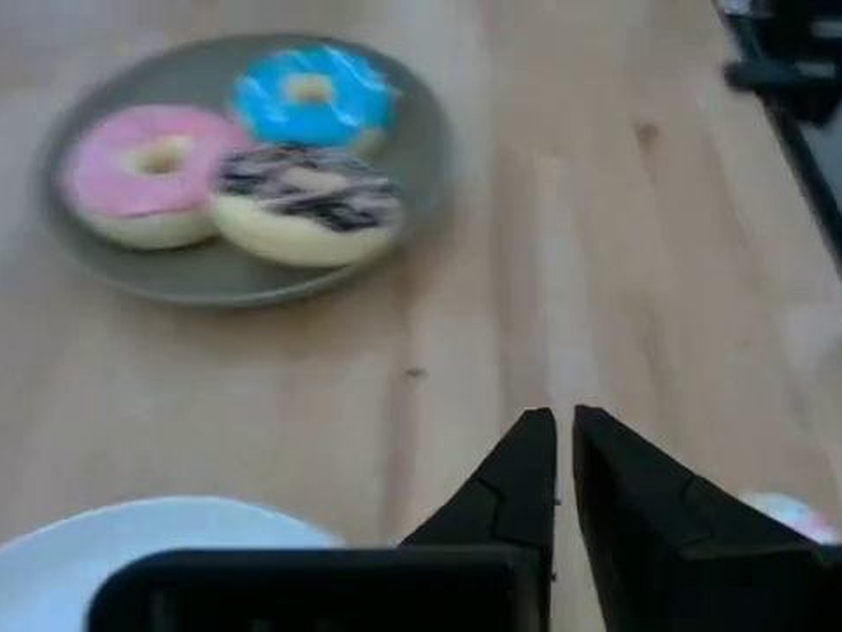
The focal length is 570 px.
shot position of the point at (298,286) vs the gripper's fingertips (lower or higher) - higher
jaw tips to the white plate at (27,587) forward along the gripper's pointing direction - 0.051 meters
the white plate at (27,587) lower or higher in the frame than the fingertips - lower
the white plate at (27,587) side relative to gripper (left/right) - left
